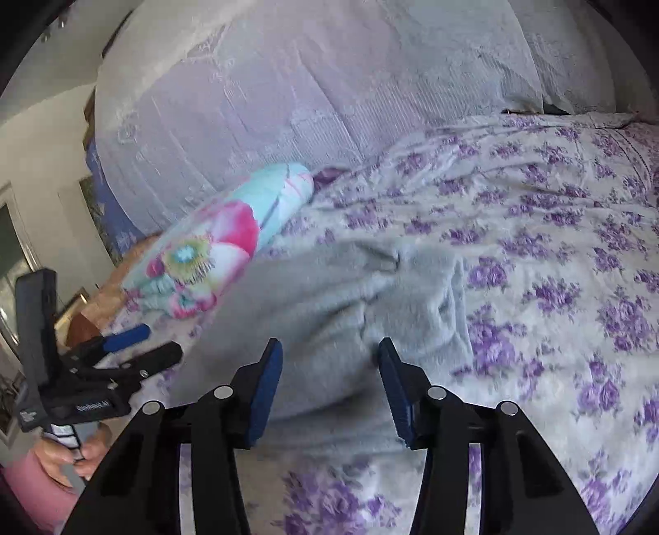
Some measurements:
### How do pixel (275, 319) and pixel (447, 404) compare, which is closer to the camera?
pixel (447, 404)

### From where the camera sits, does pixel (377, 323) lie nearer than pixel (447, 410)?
no

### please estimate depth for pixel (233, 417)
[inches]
2.5

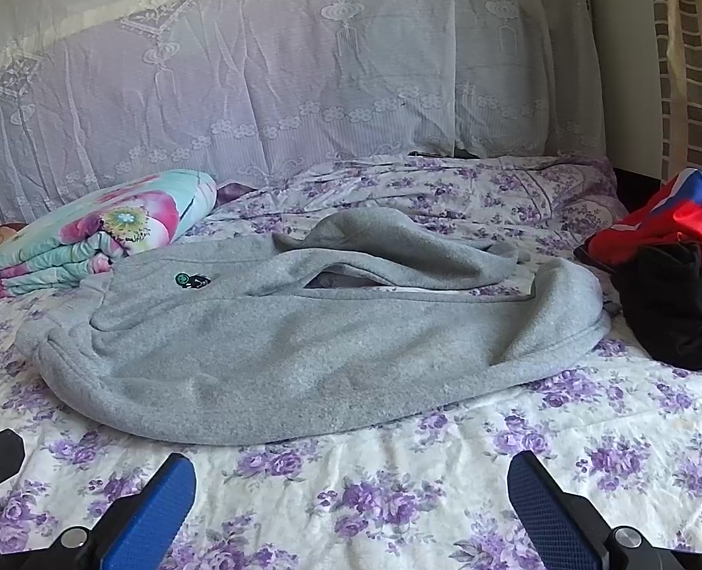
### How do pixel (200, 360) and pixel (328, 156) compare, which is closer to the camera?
pixel (200, 360)

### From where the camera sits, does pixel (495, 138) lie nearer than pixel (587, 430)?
no

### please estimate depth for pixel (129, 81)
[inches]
30.9

